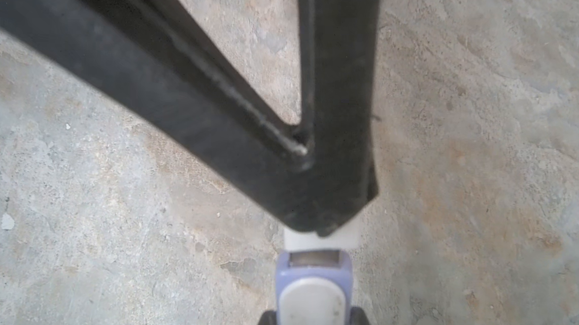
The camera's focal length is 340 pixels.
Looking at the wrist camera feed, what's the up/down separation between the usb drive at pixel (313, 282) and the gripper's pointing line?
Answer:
up by 2.3 centimeters
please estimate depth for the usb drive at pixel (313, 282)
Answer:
7.9 centimeters
